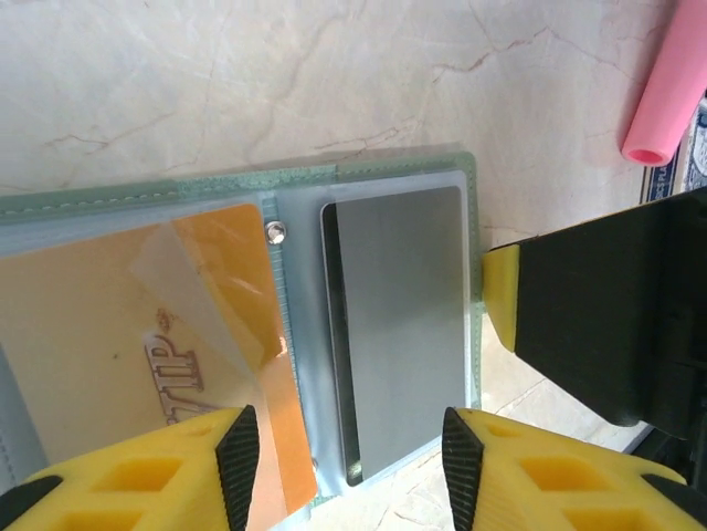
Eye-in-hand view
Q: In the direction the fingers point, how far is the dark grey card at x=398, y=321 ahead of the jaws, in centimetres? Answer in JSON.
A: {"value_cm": 5}
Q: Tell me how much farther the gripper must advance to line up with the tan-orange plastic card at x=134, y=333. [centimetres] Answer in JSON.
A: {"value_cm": 1}
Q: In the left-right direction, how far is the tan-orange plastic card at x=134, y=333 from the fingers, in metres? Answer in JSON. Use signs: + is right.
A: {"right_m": -0.05}
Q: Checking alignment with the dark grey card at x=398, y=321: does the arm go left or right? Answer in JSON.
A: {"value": "right"}
